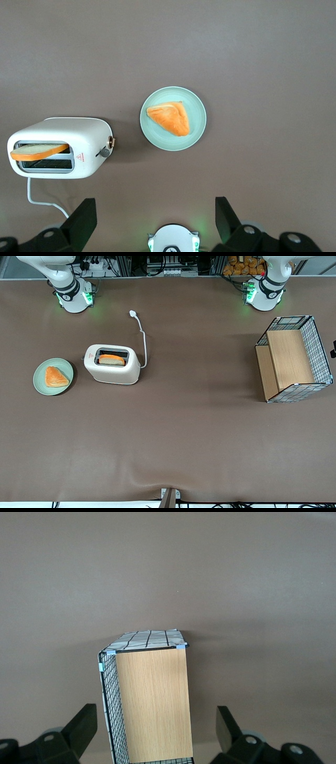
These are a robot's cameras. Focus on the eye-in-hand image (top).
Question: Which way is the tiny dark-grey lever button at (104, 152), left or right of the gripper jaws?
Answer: Left

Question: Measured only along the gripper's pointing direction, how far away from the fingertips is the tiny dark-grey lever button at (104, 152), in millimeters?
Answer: 361 millimeters

